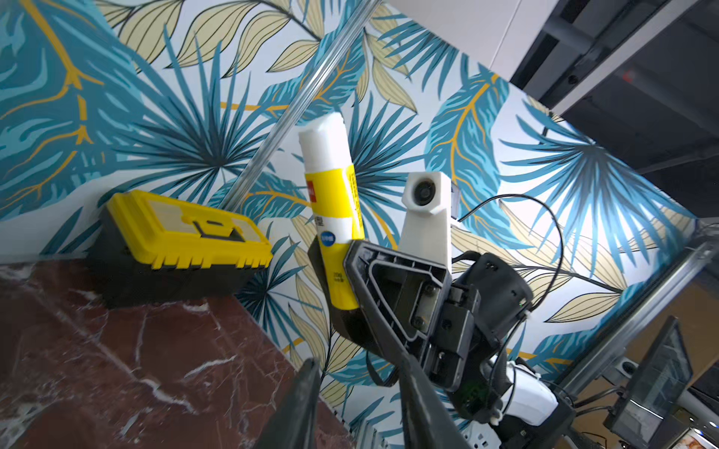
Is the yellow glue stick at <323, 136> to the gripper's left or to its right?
Confirmed: left.
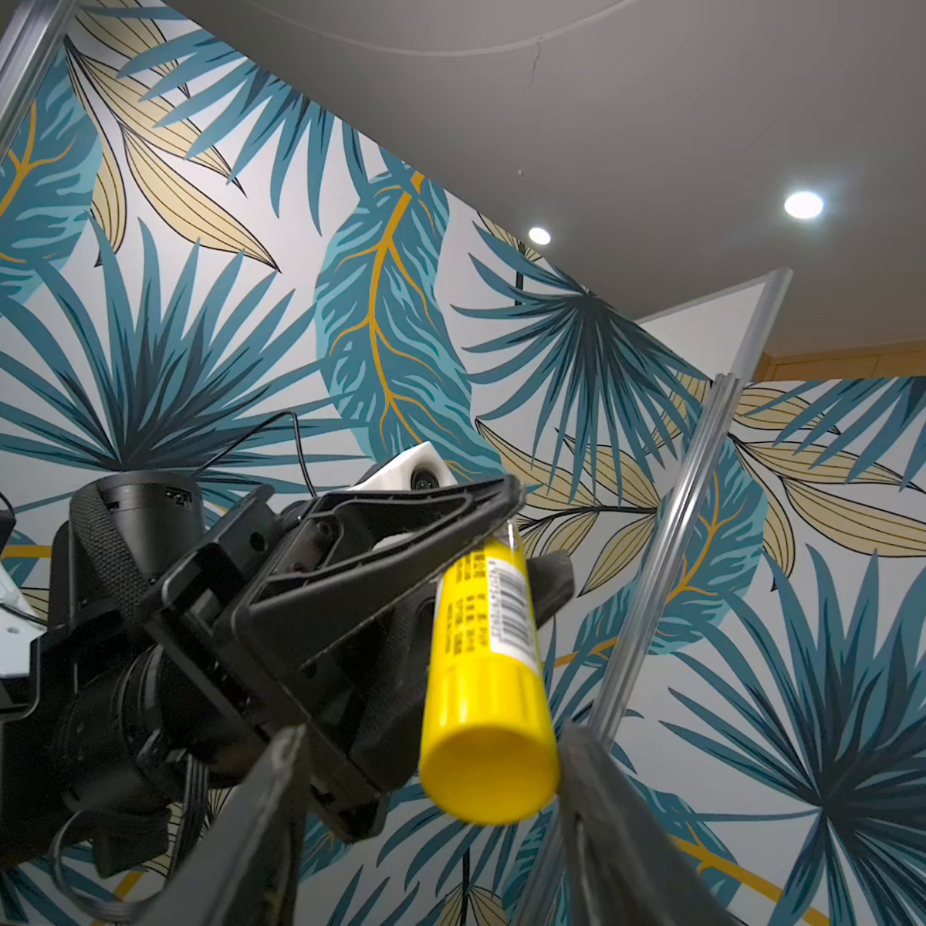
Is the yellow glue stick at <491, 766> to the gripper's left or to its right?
Confirmed: right.
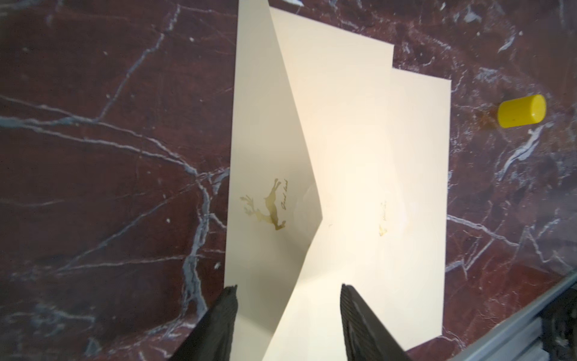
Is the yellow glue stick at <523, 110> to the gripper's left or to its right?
Confirmed: right.
